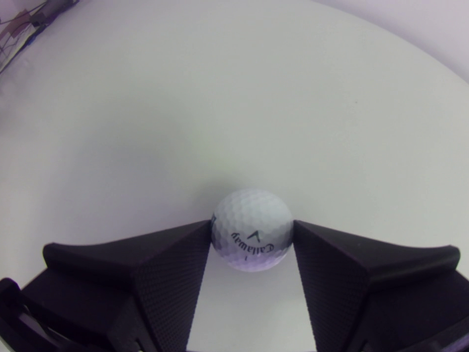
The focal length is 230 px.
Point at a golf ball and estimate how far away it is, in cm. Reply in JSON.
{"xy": [252, 229], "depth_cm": 12.0}
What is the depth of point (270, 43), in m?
0.216
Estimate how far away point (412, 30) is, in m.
0.225
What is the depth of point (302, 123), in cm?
17.4
